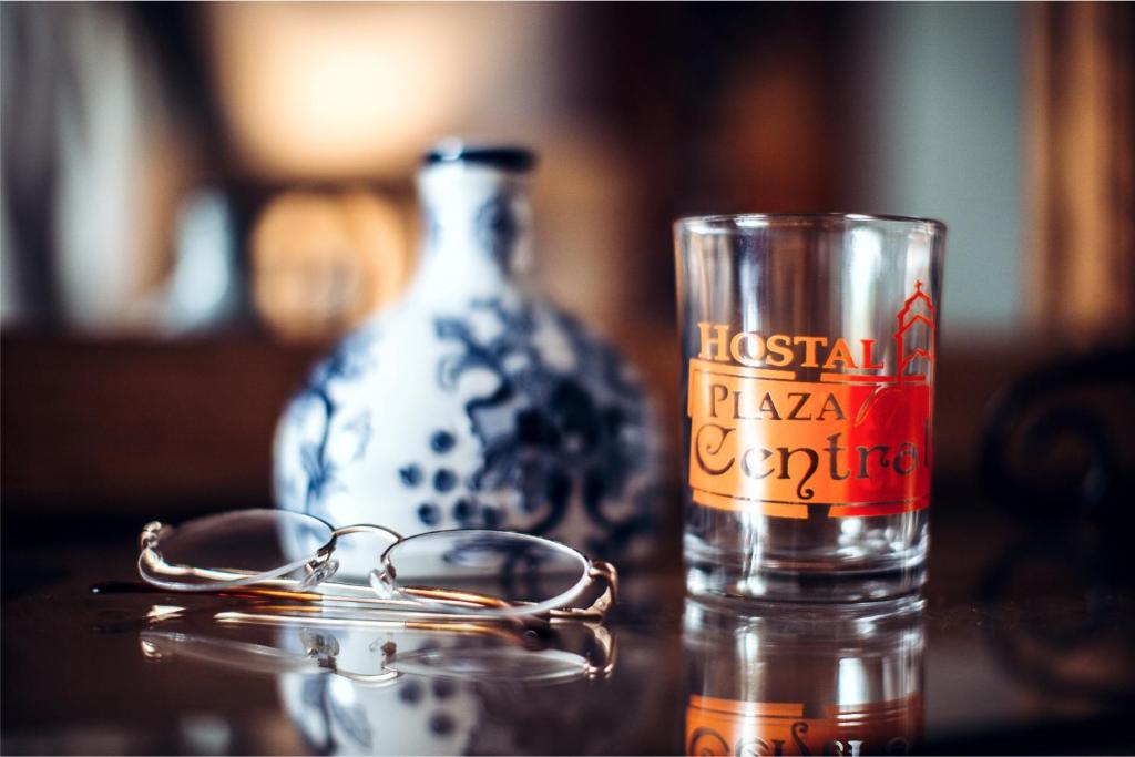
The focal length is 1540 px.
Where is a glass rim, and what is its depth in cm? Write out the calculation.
Position in the image: (795, 222)
Endpoints: (674, 224), (942, 222)
Apparent size = √((942 - 674)² + (224 - 222)²) = 268 px
Actual size ≈ 6.9 cm
Distance = focal length × actual size / apparent size = 1540 × 6.9 / 268 = 39.6 cm
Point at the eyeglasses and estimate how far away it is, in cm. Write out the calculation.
Position in the image: (394, 571)
Endpoints: (142, 548), (615, 584)
Apparent size = √((615 - 142)² + (584 - 548)²) = 474 px
Actual size ≈ 13.4 cm
Distance = focal length × actual size / apparent size = 1540 × 13.4 / 474 = 43.5 cm
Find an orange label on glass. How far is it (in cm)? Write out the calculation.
Position in the image: (811, 421)
Endpoints: (692, 430), (930, 412)
Apparent size = √((930 - 692)² + (430 - 412)²) = 239 px
Actual size ≈ 6.1 cm
Distance = focal length × actual size / apparent size = 1540 × 6.1 / 239 = 39.3 cm
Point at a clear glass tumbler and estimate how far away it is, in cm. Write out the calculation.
Position in the image: (807, 402)
Endpoints: (804, 600), (810, 215)
Apparent size = √((810 - 804)² + (600 - 215)²) = 385 px
Actual size ≈ 9.9 cm
Distance = focal length × actual size / apparent size = 1540 × 9.9 / 385 = 39.6 cm
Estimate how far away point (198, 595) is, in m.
0.430
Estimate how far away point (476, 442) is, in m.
0.445
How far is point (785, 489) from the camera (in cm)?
39.1
